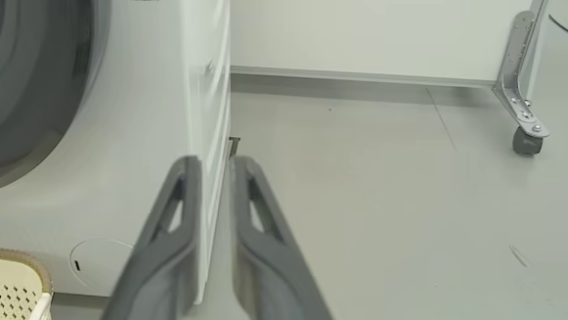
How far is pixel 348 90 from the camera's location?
44.90 inches

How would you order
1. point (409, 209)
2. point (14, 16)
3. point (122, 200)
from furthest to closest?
point (409, 209), point (122, 200), point (14, 16)

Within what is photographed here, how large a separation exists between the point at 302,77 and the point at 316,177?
0.372 metres

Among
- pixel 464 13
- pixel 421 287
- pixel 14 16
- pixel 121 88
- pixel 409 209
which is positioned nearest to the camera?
pixel 14 16

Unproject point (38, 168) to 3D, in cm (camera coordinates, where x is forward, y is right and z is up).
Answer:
(45.5, -24.8, -1.0)

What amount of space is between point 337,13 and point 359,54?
0.339 ft

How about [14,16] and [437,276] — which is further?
[437,276]

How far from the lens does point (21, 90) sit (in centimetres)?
36.1

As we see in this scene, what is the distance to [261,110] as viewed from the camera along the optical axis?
1.042 meters

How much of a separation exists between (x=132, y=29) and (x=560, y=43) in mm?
1387

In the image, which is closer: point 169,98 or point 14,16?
point 14,16

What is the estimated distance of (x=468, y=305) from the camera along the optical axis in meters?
0.686

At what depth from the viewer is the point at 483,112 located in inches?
43.21

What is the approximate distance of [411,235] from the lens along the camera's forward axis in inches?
30.67

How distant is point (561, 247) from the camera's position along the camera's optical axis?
794 mm

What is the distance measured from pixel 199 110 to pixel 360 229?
1.363 feet

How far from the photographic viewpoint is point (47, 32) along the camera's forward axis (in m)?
0.331

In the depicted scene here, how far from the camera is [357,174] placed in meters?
0.888

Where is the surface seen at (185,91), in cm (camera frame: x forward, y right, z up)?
(40.8, -8.6, 6.0)

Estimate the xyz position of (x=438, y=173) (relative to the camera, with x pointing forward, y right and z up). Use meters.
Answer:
(0.915, 0.266, -0.022)

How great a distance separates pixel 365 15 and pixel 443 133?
28.2cm

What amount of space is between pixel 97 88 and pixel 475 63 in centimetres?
83.8

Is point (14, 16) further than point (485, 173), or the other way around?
point (485, 173)
